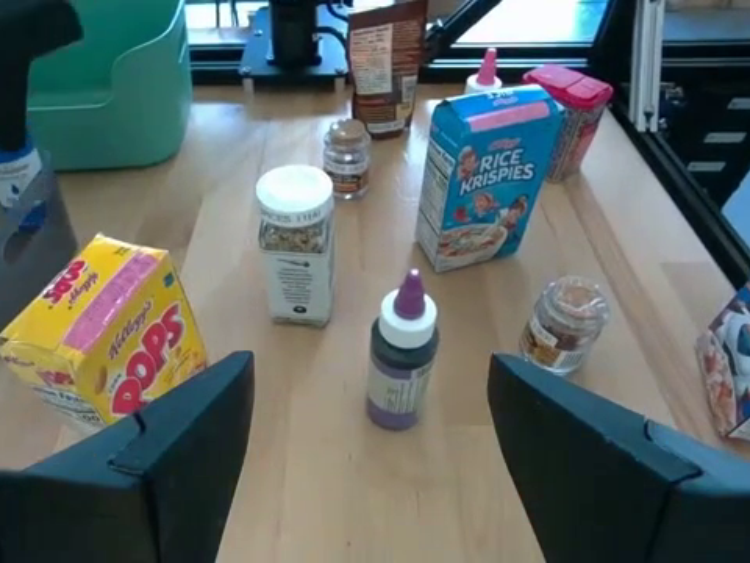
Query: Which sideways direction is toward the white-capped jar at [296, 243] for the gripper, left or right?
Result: Left.
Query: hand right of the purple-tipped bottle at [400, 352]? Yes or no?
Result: No.
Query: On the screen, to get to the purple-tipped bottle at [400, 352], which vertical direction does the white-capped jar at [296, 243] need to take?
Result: Down.
